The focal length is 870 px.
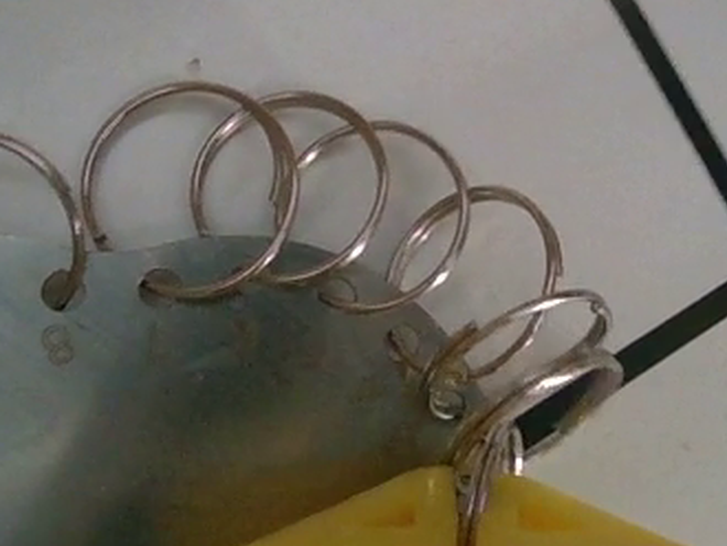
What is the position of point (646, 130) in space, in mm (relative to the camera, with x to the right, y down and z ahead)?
(38, -19, 112)

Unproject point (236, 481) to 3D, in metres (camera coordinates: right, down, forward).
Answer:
(-0.013, 0.022, 0.097)

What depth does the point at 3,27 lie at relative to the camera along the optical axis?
0.102 meters

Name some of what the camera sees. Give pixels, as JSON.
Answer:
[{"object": "silvery ridged keyring", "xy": [170, 441]}]

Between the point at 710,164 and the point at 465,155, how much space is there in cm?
3.4

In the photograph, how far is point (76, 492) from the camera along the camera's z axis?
9.5 cm

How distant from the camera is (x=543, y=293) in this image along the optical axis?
0.351 ft

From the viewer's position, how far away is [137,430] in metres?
0.096

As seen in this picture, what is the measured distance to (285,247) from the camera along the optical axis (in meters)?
0.101

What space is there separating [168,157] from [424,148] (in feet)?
0.100

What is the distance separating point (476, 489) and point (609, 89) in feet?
0.185

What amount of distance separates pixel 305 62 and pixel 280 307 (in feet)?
0.099

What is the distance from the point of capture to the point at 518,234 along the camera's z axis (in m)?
0.108

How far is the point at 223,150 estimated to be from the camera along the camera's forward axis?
0.340ft

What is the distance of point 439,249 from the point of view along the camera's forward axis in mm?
106
